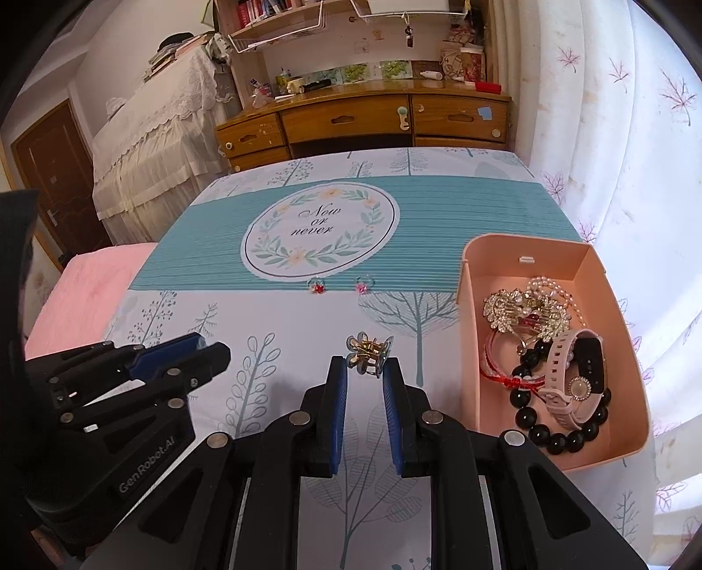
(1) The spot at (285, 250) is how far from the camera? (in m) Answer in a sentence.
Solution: The camera sees the spot at (285, 250) at a depth of 0.291 metres.
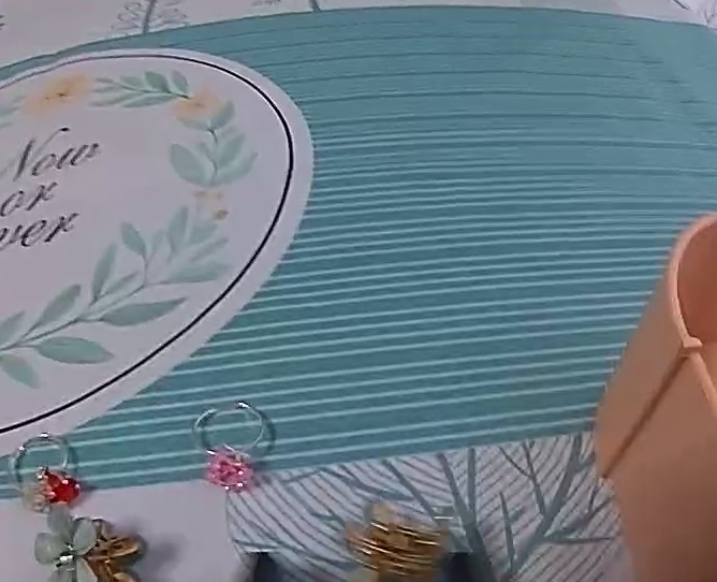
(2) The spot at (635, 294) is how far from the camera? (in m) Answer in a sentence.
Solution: The camera sees the spot at (635, 294) at a depth of 0.172 metres.
